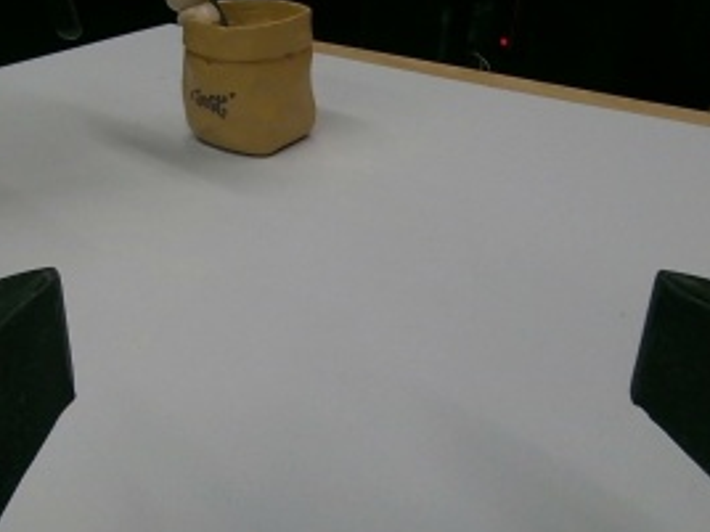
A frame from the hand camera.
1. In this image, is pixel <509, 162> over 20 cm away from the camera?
Yes.
